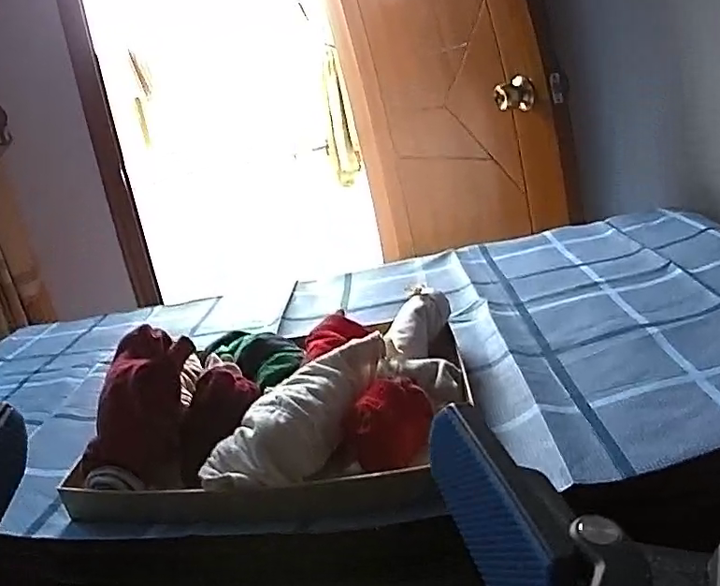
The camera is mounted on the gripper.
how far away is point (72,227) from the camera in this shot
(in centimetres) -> Approximately 138.7 cm.
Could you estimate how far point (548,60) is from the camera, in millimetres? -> The depth is 966 mm.
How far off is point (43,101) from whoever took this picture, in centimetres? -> Close to 130.2 cm.
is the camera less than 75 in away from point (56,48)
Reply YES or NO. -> YES
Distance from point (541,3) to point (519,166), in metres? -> About 0.329 m.
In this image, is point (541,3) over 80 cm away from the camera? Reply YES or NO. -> YES
